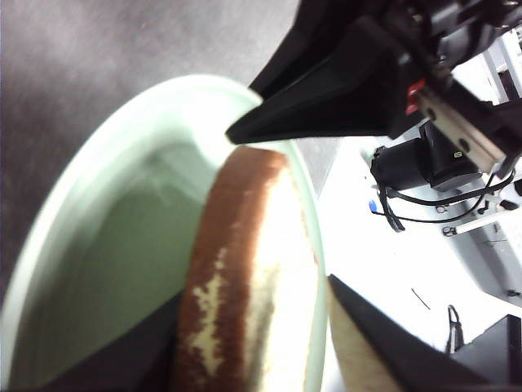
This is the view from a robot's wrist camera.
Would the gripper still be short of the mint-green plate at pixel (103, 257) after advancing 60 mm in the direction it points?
no
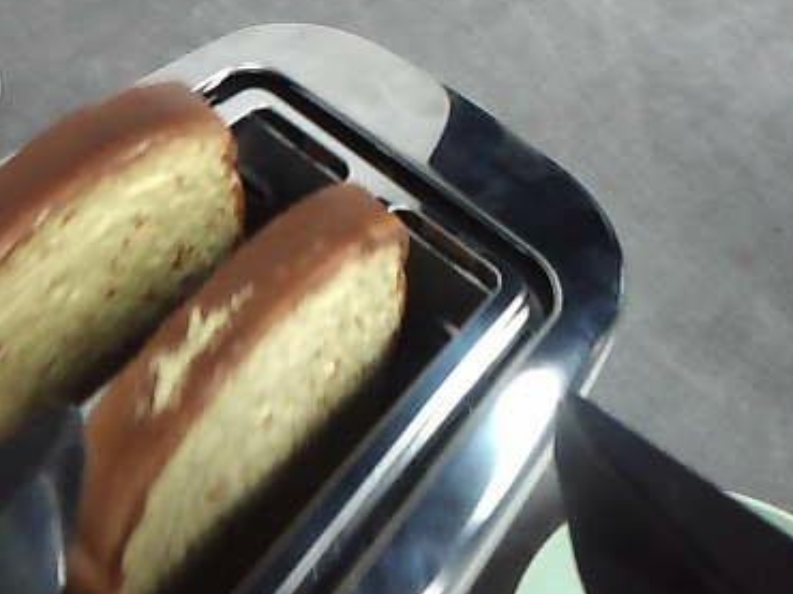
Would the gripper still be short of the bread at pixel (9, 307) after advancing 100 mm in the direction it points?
no
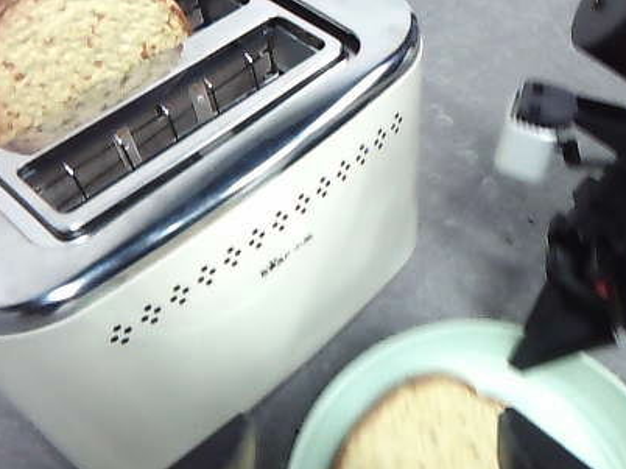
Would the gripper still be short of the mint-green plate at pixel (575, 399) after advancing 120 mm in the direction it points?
yes
